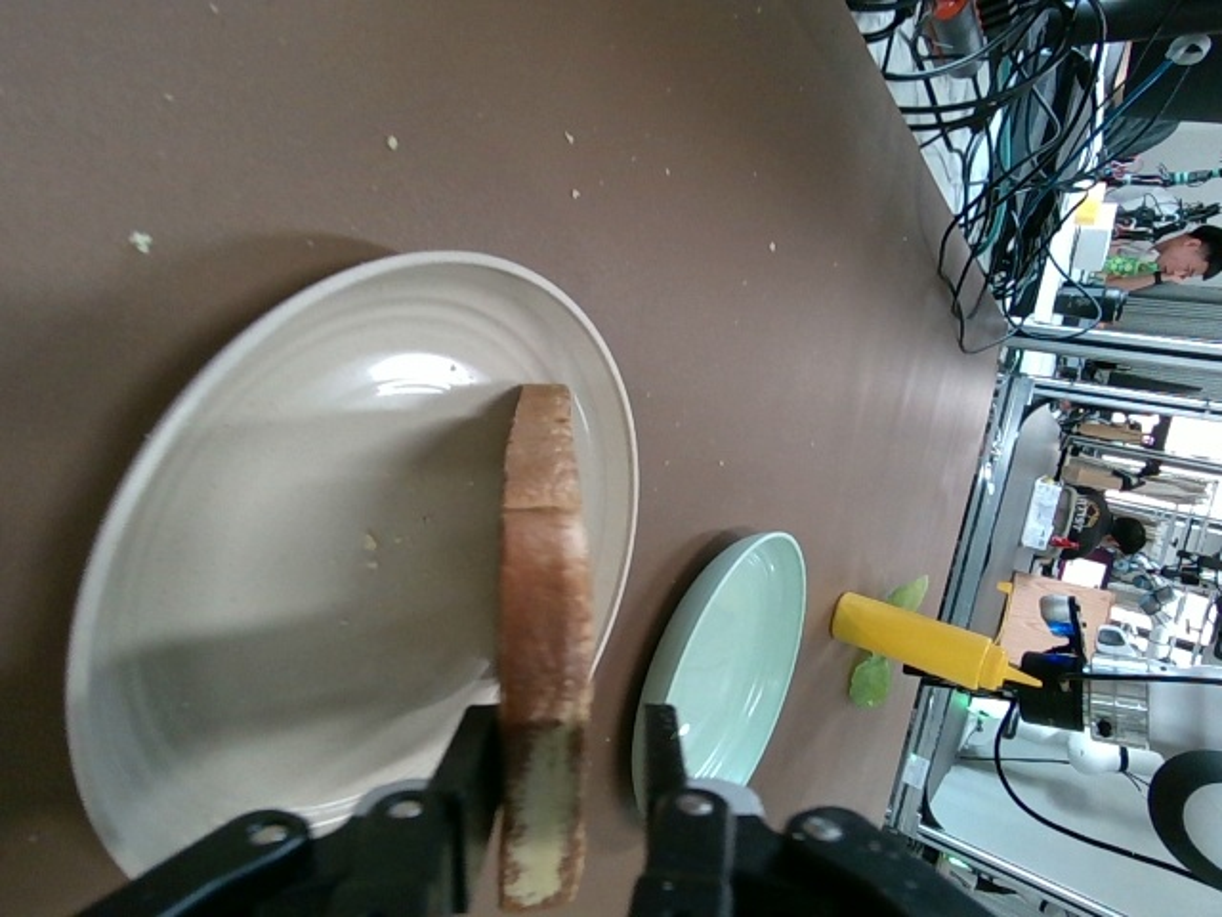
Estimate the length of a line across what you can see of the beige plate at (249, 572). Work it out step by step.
Real size ≈ 18.7 cm
Opposite edges: (67, 729), (616, 365)
Size in pixels = √((616 − 67)² + (729 − 365)²) = 659 px
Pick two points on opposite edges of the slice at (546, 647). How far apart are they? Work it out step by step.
Real size ≈ 1.9 cm
Opposite edges: (497, 647), (592, 647)
Size in pixels = 592 − 497 = 95 px
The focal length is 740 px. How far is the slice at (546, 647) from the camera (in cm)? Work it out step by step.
Depth = focal length × real size / size in pixels = 740 × 1.9 / 95 = 14.8 cm
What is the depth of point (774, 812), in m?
0.70
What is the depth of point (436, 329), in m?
0.22
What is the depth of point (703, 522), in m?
0.43
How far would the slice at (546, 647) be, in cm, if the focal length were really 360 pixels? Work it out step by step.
Depth = focal length × real size / size in pixels = 360 × 1.9 / 95 = 7.2 cm
